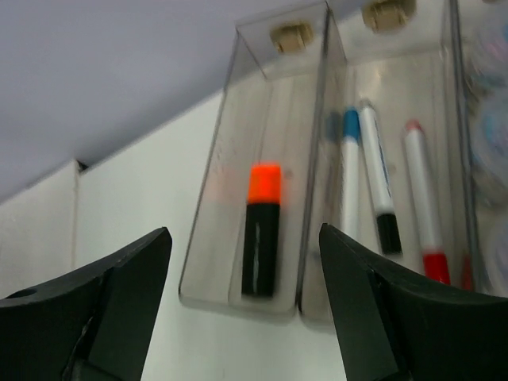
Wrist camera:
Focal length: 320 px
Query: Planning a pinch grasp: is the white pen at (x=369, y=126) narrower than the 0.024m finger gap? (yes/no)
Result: Yes.
